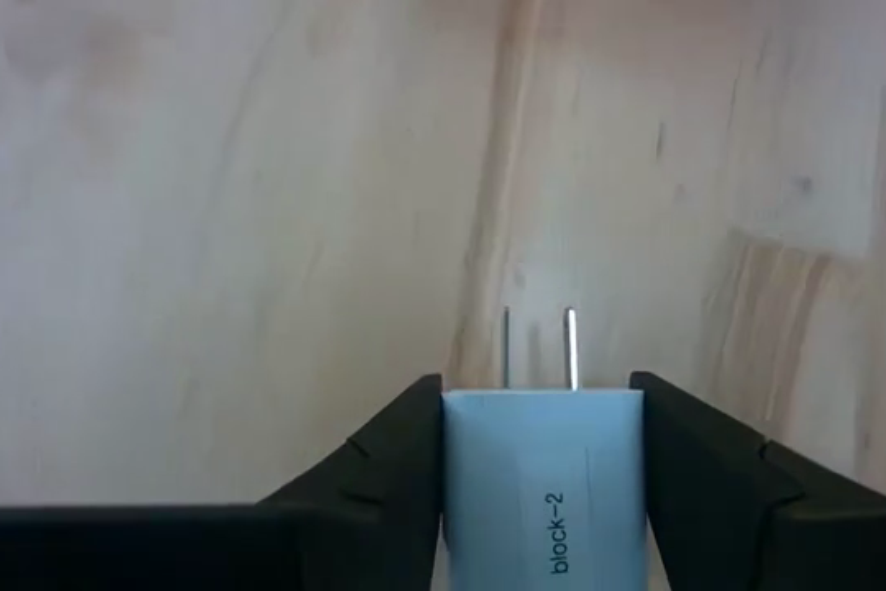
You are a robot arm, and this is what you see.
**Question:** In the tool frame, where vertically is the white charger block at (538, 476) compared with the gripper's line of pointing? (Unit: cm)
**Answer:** down by 0.3 cm

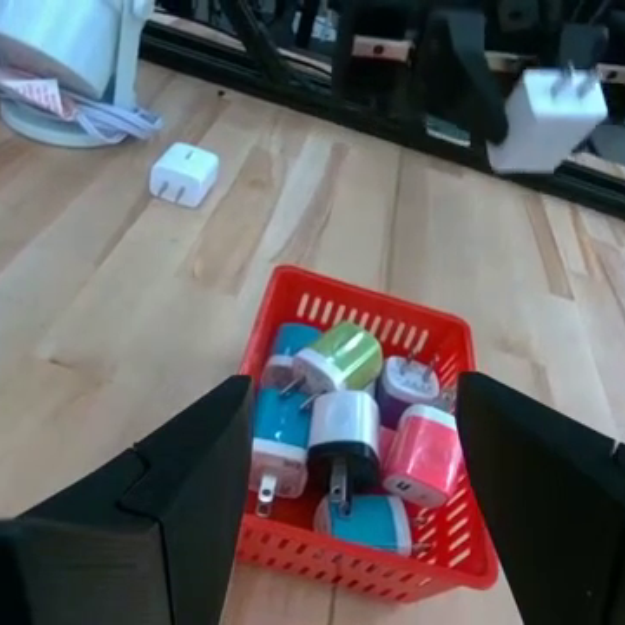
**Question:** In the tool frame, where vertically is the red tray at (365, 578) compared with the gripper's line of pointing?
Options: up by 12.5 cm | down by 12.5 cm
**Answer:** down by 12.5 cm

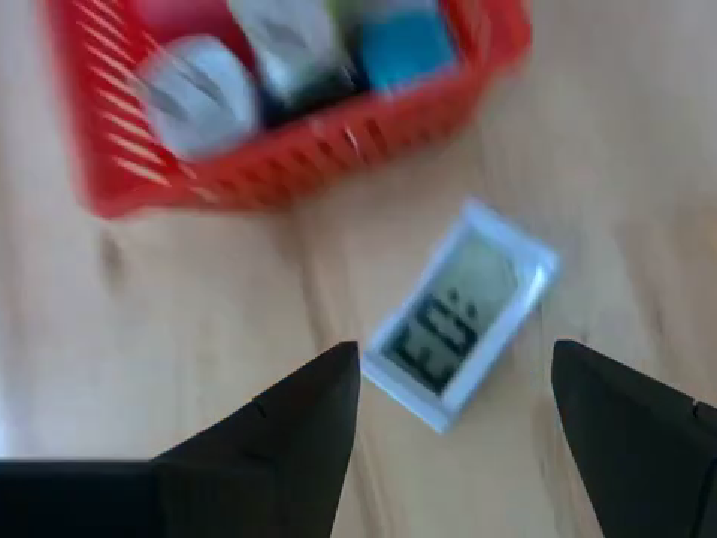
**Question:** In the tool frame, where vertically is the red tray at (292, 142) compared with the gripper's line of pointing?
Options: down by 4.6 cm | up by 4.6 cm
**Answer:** up by 4.6 cm

